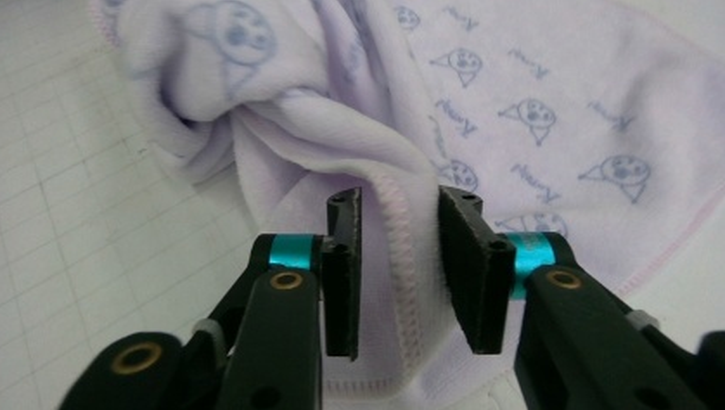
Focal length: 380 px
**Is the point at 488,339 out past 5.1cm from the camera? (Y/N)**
Y

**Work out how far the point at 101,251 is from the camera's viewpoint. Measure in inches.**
Somewhere near 7.1in.

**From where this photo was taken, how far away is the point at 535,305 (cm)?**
6.8cm, roughly.

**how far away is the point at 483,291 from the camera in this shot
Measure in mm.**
Looks like 77mm.

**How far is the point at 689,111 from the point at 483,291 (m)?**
I'd say 0.200m.

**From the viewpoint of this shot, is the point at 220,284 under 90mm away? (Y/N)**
N

